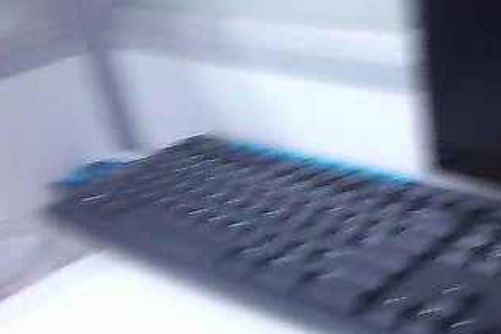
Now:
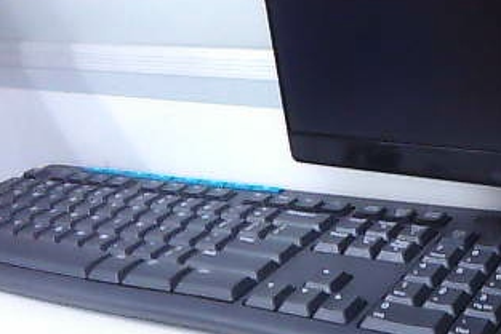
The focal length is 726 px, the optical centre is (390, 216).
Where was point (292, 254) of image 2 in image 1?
[416, 263]
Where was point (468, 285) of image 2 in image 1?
out of view
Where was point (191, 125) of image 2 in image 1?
[327, 107]
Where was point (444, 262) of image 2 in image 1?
out of view
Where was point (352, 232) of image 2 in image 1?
[483, 241]
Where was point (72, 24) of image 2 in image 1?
out of view
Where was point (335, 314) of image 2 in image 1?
out of view
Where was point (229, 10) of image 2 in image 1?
out of view
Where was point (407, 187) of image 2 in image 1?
out of view
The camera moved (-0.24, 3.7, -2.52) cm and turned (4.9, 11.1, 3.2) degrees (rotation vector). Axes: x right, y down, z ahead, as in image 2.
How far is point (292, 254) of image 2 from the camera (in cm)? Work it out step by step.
Same point in image 1: (416, 263)
Lens distortion: small
Corrected for the turn = (416, 263) rotated by (-4.9, -11.1, -3.2) degrees = (278, 329)
Parallax in y = 329 - 254 = 75 px
Pixels from centre = 329 - 216 = 113 px
Depth = (focal length * move down - pixels from centre * move ahead) / parallax = (726 * 3.7 - 113 * (-2.52)) / 75 = (2686.2 - (-284.76)) / 75 = 2970.96 / 75 = 39.6 cm
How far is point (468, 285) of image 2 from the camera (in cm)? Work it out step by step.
Same point in image 1: out of view, so can't triangulate
Depth by eye: about 34.1 cm
